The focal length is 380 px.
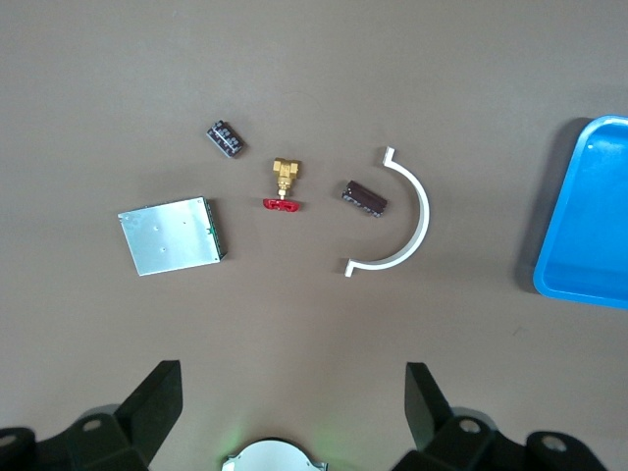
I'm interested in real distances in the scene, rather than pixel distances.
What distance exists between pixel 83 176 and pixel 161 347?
0.996 feet

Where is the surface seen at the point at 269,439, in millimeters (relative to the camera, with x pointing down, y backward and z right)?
(363, -689, -87)

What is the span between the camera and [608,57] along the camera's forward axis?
0.504m

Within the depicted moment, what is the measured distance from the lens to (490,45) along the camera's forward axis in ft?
1.655

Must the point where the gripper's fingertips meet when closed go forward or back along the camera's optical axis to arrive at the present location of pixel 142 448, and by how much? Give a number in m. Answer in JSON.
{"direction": "back", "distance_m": 0.043}

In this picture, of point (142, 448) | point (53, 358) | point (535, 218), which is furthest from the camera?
point (53, 358)

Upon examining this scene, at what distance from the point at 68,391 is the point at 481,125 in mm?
816

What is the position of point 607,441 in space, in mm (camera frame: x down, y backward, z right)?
(354, -666, 512)

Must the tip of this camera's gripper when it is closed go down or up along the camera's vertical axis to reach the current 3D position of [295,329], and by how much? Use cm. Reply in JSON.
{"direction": "down", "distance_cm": 8.5}

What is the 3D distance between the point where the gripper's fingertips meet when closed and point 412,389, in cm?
5.2

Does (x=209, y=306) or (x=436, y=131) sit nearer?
(x=436, y=131)

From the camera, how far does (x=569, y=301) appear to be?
1.968 ft

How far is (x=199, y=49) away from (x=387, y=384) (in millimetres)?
596

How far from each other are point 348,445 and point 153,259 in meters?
0.475

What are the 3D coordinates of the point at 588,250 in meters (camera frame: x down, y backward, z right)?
(0.017, -0.573, 0.412)

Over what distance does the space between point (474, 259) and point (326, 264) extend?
0.751 feet

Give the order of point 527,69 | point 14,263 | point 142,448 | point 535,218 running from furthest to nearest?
point 14,263 → point 535,218 → point 527,69 → point 142,448

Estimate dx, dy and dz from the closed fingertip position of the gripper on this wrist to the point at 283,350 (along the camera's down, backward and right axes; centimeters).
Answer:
(12.5, -47.6, -4.7)

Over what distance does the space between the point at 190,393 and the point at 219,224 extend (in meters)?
0.317

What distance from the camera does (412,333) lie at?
62.3cm

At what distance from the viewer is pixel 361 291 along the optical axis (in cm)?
60.7

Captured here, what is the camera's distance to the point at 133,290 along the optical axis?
61.9cm

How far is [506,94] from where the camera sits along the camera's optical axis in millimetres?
520

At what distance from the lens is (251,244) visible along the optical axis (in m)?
0.592

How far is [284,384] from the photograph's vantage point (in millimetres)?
658

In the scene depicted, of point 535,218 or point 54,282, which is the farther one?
point 54,282

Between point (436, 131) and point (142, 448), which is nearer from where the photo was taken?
point (142, 448)
